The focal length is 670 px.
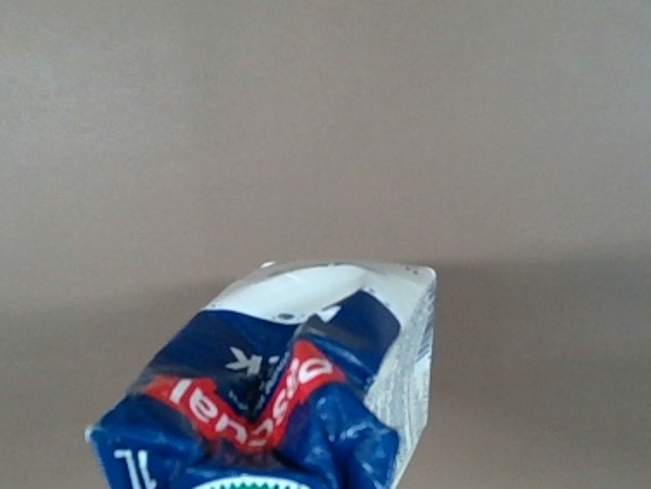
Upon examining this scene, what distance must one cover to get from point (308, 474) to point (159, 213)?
29.7 centimetres

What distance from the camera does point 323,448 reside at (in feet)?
0.352

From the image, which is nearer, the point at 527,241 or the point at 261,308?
the point at 261,308

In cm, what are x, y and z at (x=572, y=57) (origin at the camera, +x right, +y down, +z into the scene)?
(13.1, -9.8, 36.4)

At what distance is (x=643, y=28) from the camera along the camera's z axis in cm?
36.0

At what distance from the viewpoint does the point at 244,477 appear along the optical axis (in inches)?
4.08

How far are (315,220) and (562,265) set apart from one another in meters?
0.141

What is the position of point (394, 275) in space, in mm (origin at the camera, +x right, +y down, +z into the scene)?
(28, 13, 278)

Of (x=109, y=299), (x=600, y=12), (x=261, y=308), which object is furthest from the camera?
(x=109, y=299)

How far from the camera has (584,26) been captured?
36.1 cm

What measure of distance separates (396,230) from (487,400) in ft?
0.373

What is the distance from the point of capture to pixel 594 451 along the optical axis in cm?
39.1

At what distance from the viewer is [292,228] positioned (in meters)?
0.380

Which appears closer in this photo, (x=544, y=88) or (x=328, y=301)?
(x=328, y=301)

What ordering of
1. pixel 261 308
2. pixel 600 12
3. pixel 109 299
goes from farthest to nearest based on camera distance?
pixel 109 299
pixel 600 12
pixel 261 308

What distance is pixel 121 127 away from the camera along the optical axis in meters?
0.376

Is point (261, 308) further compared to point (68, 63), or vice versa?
point (68, 63)

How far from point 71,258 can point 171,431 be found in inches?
12.06

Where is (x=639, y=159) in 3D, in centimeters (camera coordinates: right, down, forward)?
(17.0, -4.5, 36.9)

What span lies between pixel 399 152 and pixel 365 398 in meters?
0.266

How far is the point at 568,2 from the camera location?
14.18 inches

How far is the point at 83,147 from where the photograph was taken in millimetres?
379

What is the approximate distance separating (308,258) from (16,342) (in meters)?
0.185
